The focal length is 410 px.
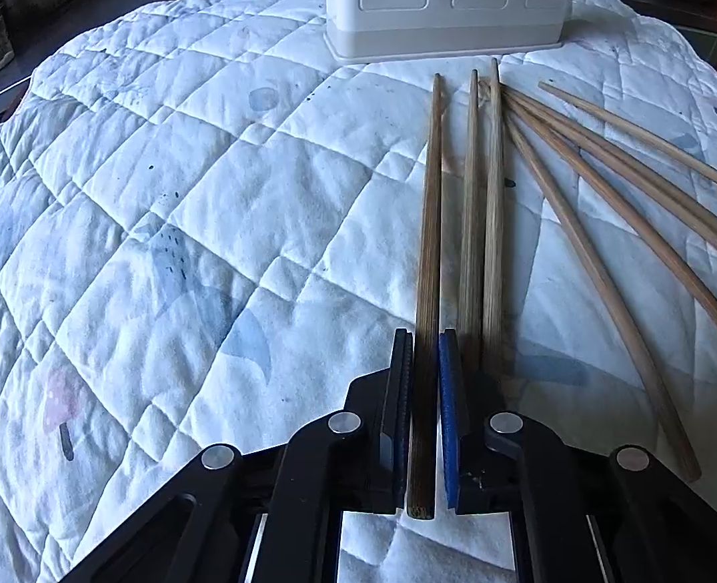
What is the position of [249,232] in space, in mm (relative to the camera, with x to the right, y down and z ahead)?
(-46, -24, 168)

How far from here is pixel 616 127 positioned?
0.671ft

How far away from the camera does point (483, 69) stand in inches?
9.33

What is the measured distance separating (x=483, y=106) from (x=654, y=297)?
0.465ft

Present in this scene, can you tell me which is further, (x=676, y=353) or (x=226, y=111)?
(x=226, y=111)

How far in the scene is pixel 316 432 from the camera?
7.6 centimetres

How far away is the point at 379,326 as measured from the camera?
0.143 m

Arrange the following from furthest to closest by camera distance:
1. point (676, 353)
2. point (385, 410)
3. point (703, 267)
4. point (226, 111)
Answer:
point (226, 111) → point (703, 267) → point (676, 353) → point (385, 410)

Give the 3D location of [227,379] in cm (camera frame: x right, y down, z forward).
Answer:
(-4.6, 3.1, 13.5)

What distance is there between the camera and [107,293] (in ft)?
0.508

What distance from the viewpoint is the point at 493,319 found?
0.137 m

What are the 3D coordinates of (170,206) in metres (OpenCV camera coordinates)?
(-0.091, -0.037, 0.179)

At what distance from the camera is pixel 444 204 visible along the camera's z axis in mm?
173

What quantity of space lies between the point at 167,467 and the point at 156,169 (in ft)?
0.487

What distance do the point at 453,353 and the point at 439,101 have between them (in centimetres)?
16.4

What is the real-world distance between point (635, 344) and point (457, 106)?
6.36 inches

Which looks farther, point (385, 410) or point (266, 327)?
point (266, 327)

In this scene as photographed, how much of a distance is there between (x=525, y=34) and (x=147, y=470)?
13.59 inches

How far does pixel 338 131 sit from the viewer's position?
0.660 feet

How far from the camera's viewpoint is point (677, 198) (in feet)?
0.548

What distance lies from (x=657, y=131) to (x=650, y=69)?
116mm

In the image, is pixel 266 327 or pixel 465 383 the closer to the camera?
pixel 465 383

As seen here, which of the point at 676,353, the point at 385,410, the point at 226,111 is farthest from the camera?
the point at 226,111
